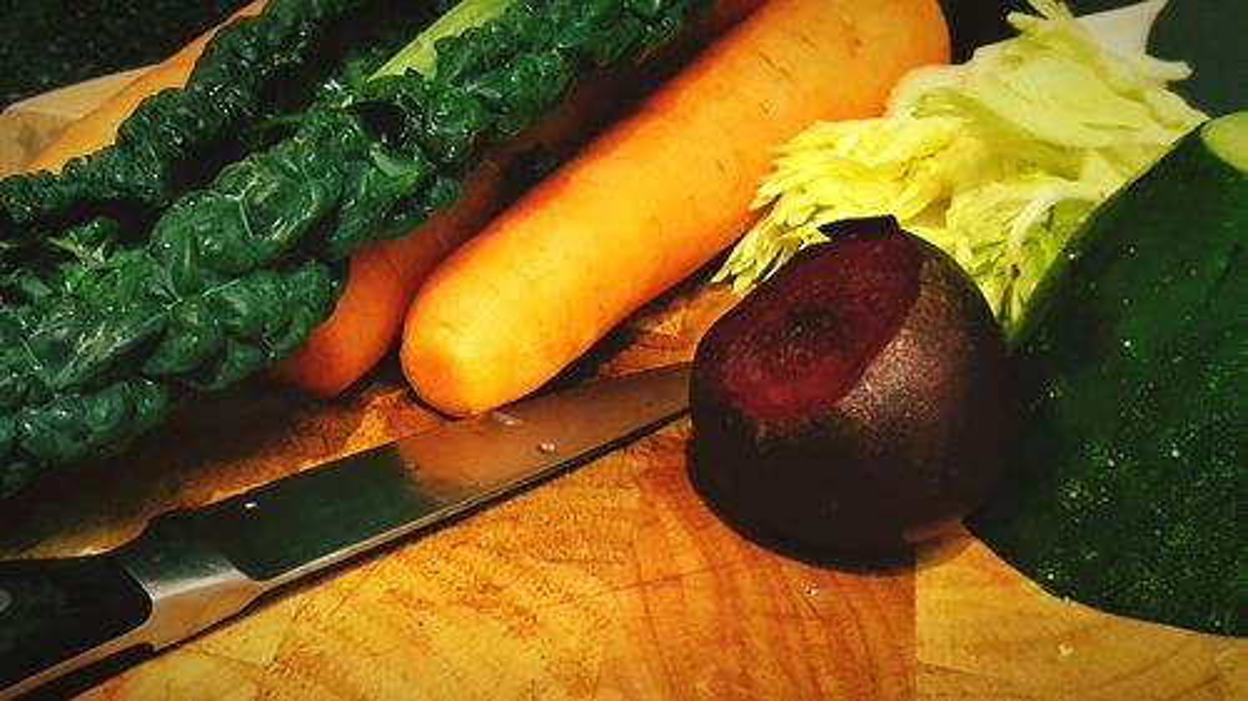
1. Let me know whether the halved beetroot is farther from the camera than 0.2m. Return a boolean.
True
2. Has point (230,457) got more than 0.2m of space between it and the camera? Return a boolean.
True
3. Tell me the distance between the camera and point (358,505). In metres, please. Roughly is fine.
About 0.38m.
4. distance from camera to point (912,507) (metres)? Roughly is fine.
About 0.36m.
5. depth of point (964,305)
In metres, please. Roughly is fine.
About 0.37m.
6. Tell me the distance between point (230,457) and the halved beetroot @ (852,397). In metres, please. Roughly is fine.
About 0.14m.
